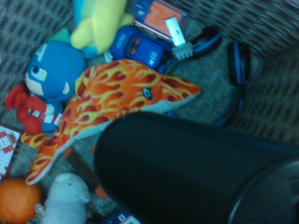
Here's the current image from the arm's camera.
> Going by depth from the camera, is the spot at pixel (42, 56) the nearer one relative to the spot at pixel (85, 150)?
yes
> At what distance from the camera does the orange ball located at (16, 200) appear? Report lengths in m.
0.637 meters
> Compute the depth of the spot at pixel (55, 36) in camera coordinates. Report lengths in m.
0.643 meters
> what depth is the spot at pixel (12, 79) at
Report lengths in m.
0.622 meters
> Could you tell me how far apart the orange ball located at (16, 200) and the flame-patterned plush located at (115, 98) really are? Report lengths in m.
0.230 meters
